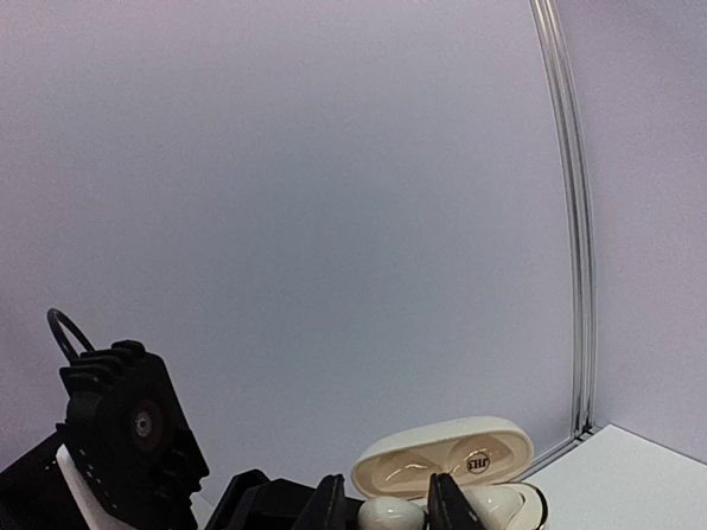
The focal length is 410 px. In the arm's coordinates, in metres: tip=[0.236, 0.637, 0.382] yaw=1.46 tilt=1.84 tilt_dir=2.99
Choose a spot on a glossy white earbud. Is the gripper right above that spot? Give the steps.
Glossy white earbud: pixel (390, 525)
Going straight down, the gripper lands at: (387, 498)
Gap right in the image ≈ 0.001 m
Gap up in the image ≈ -0.008 m
Image right, in the arm's axes = (cos(yaw), sin(yaw)) = (cos(1.46), sin(1.46)) = (0.111, 0.994)
Image up, in the arm's axes = (-sin(yaw), cos(yaw)) = (-0.994, 0.111)
Move = gap right * image right + gap up * image up = 0.001 * (0.111, 0.994) + (-0.008) * (-0.994, 0.111) = (0.008, 0.000) m
Goal = tip + move = (0.236, 0.637) + (0.008, 0.000) = (0.244, 0.637) m
Length of the move = sqrt(0.008^2 + 0.000^2) = 0.008 m
Lined up (within 0.02 m)? 0.008 < 0.02, so yes
